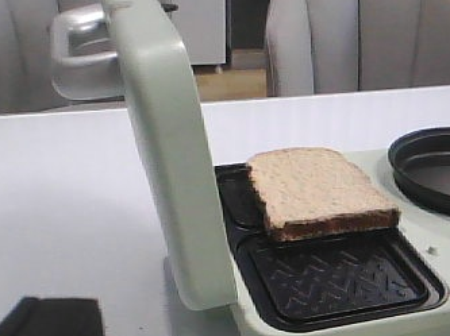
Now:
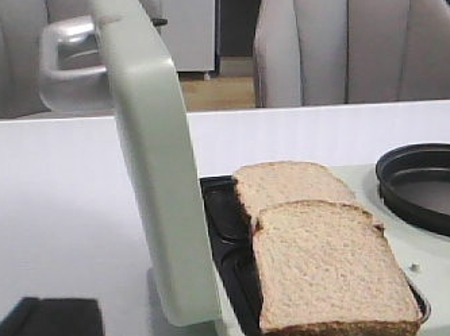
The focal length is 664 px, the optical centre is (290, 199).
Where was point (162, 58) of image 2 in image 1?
[173, 41]
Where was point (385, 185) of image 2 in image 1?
[398, 170]
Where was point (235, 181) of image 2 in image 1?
[249, 168]
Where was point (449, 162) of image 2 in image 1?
out of view
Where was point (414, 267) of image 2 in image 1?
[431, 250]
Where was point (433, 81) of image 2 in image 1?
[446, 67]
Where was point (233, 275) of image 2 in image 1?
[248, 261]
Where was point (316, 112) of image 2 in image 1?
[329, 100]
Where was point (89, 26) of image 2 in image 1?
[100, 14]
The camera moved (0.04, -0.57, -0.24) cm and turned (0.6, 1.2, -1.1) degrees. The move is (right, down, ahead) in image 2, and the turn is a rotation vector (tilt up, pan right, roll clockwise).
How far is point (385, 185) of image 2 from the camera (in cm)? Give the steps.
Match in image 1: (398, 170)
Lens distortion: small
Corrected for the turn = (398, 170) rotated by (-0.6, -1.2, 1.1) degrees = (384, 179)
Parallax in y = 179 - 185 = -6 px, too small to triangulate
Depth by eye ≈ 59.5 cm
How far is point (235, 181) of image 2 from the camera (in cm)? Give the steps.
Match in image 1: (249, 168)
Lens distortion: small
Corrected for the turn = (249, 168) rotated by (-0.6, -1.2, 1.1) degrees = (236, 174)
Parallax in y = 174 - 181 = -7 px, too small to triangulate
Depth by eye ≈ 60.1 cm
